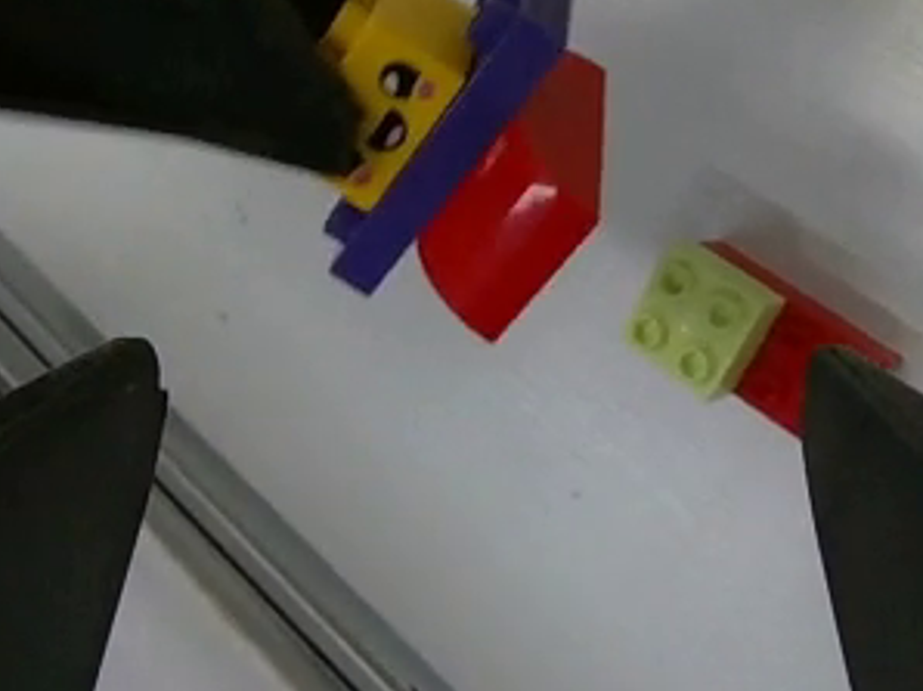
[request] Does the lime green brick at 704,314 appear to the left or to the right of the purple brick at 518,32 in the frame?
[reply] right
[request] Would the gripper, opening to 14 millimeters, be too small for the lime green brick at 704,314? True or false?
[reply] true
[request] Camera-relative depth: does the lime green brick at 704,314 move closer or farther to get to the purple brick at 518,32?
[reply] closer
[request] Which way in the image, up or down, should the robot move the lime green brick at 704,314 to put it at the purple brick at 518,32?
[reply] up
